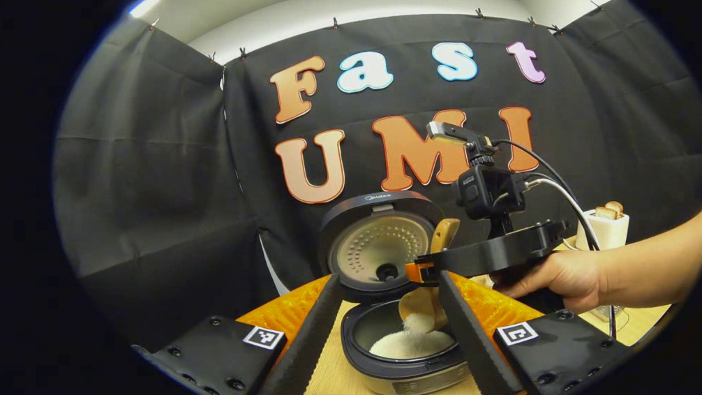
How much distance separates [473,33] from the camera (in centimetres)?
60.9

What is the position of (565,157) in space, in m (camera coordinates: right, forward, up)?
(0.885, 0.590, 0.180)

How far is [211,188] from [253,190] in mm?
218

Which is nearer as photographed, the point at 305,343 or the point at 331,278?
the point at 305,343

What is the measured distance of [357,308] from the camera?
1.308 ft

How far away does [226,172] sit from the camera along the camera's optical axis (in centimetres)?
91.6

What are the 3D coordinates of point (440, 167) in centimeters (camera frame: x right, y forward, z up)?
(32.8, 76.7, 12.3)

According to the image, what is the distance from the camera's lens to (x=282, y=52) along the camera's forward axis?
84.0 cm

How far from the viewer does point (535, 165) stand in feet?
2.081

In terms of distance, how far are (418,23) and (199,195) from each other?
1.250m

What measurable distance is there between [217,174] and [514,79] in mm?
1344

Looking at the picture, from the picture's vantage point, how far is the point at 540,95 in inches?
22.38

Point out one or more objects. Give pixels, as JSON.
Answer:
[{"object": "white chopstick holder", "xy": [606, 228]}, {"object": "rice cooker", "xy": [400, 355]}, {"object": "wooden spoon", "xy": [424, 303]}]

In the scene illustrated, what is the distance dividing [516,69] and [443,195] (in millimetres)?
710

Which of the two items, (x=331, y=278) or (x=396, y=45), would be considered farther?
(x=396, y=45)

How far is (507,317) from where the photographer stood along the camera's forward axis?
70 millimetres

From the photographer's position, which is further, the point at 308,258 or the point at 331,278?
the point at 308,258

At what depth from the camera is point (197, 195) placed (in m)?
0.732
